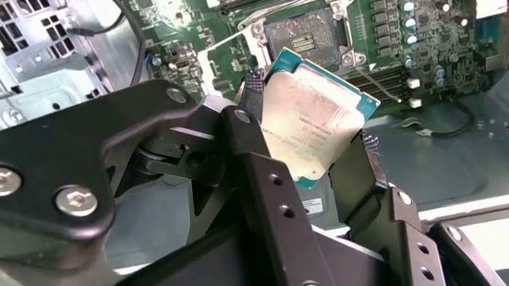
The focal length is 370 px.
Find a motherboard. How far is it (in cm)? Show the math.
Pixel: (396, 7)
Opposite edges: (141, 21), (501, 21)
Span in pixels = 501 - 141 = 360 px
Physical span ≈ 30.5 cm
Distance = focal length × physical span / span in pixels = 370 × 30.5 / 360 = 31.3 cm
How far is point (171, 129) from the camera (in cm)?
9.9
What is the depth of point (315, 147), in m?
0.15
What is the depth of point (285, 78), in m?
0.14
